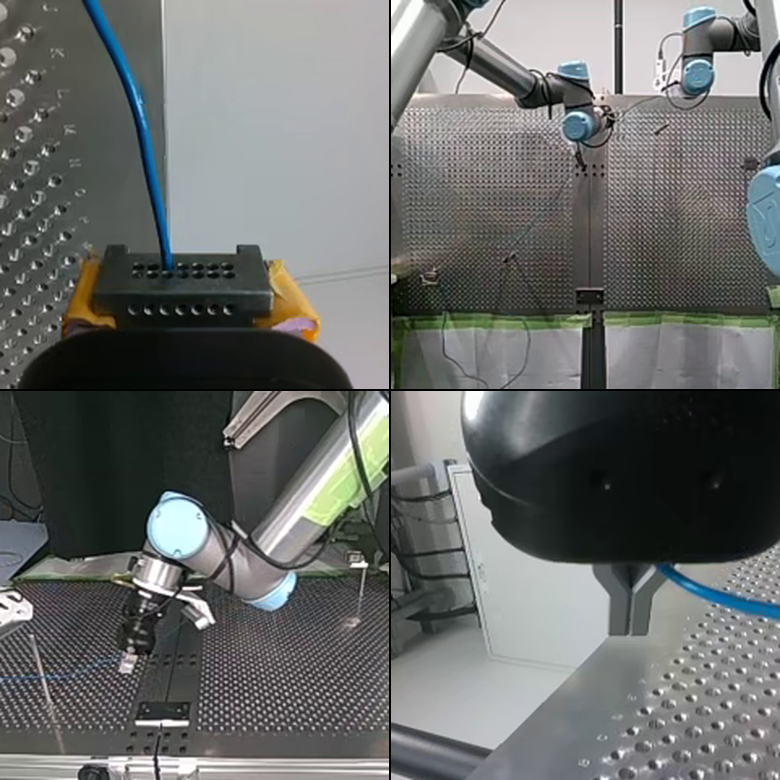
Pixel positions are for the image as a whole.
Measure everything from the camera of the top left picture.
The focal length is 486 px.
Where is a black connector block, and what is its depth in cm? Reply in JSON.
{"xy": [185, 284], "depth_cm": 11.3}
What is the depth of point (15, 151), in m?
0.253
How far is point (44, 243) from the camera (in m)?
0.293
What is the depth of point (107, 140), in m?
0.259
